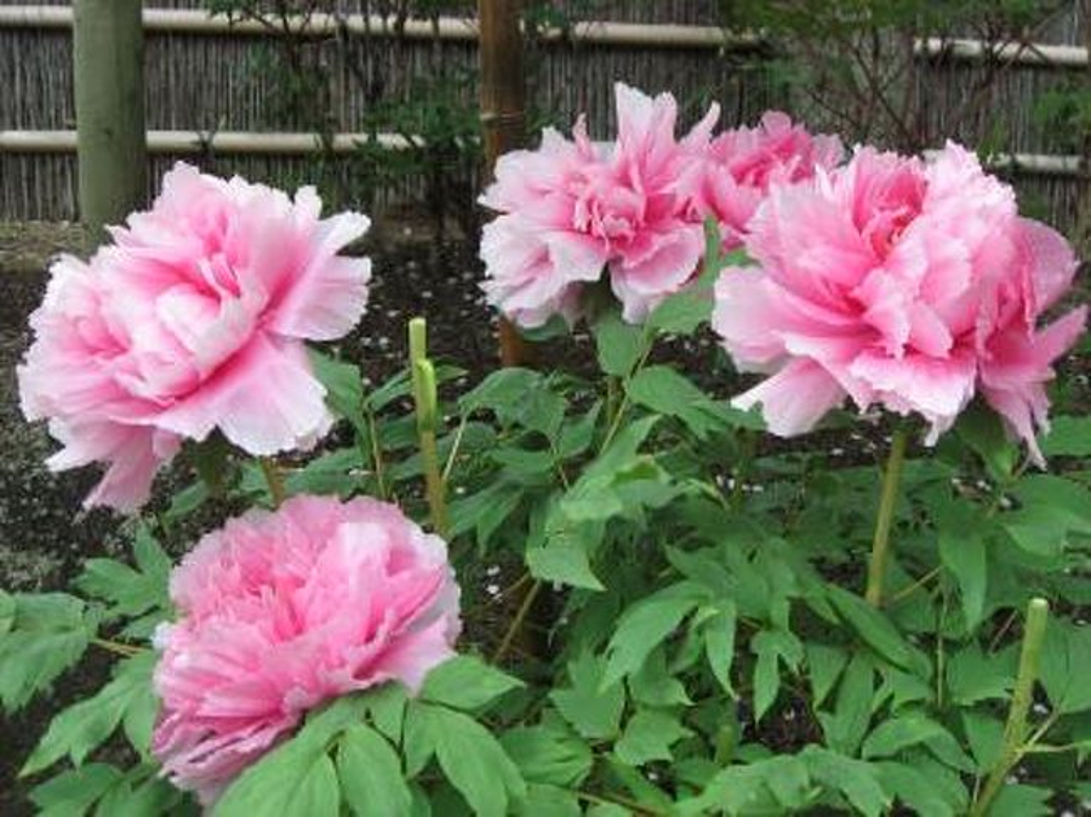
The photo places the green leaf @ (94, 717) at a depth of 138 centimeters.
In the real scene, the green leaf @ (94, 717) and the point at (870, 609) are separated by 42 centimeters, point to point.
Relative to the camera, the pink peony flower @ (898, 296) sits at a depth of 132 centimeters.
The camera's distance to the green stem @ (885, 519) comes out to 143 centimeters.
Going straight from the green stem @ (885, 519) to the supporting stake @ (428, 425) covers 25 centimeters.
